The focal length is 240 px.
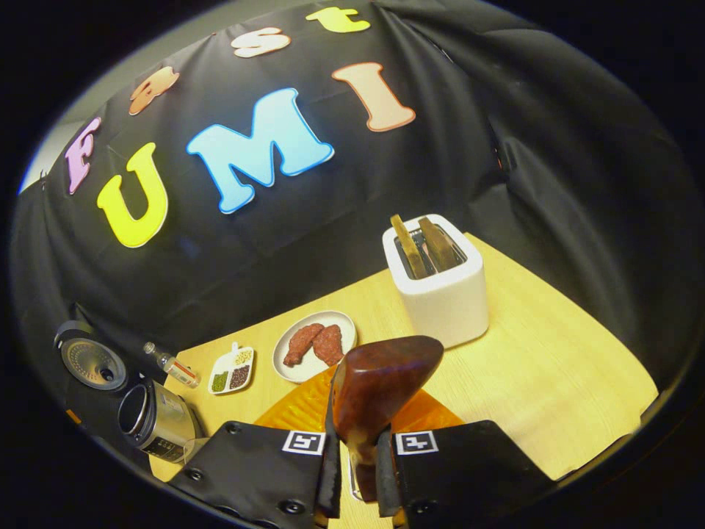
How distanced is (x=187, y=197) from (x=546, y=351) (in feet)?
2.949

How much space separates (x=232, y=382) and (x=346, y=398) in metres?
0.536

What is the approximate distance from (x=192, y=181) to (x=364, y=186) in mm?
510

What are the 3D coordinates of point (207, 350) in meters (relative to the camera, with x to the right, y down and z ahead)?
(-0.491, 0.324, 0.630)

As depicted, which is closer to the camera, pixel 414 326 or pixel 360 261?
pixel 414 326

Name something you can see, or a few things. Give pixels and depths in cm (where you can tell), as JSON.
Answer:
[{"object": "table", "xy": [548, 382]}, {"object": "wooden spoon", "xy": [379, 389], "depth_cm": 6.0}]

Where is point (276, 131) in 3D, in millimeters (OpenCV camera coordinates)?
(-212, -419, 526)

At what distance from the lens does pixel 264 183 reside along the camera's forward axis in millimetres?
576

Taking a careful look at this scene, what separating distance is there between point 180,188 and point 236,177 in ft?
0.617

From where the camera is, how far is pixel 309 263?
685 millimetres

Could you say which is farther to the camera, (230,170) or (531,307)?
(230,170)

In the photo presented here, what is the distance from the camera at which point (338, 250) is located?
0.691 m

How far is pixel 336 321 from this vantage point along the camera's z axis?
50.3cm

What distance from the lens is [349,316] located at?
1.704 feet

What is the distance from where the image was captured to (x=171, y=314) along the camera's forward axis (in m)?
0.636

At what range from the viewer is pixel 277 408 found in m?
0.085

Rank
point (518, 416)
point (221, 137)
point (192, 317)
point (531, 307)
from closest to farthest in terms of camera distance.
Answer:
point (518, 416) < point (531, 307) < point (221, 137) < point (192, 317)

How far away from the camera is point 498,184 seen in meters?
0.636
